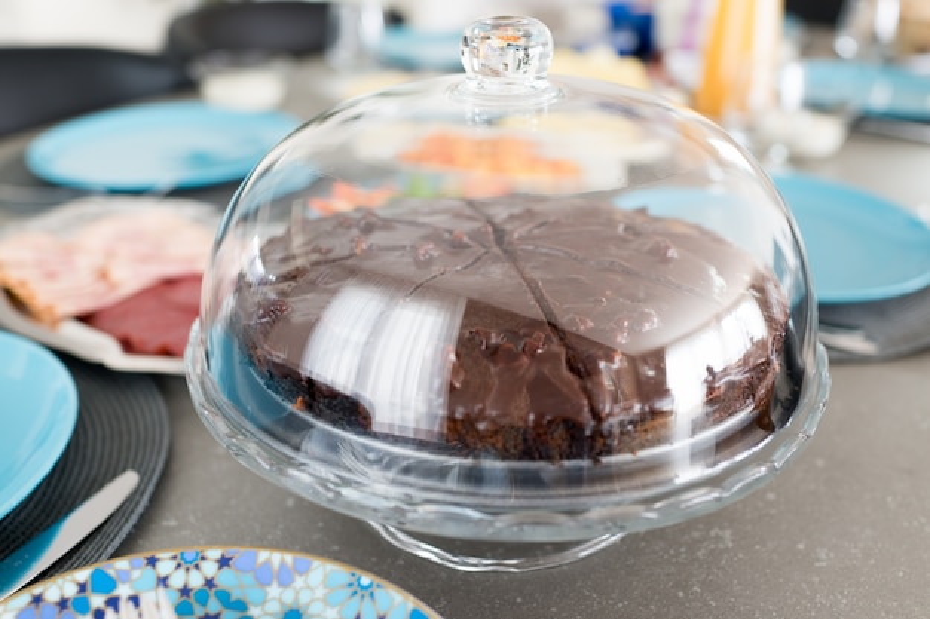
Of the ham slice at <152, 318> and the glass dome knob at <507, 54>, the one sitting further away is the ham slice.
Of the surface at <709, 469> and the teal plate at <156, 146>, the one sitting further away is the teal plate at <156, 146>.
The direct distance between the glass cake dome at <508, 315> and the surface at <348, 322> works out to 7.7 cm.
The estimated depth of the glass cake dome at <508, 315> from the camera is 65.6 cm.
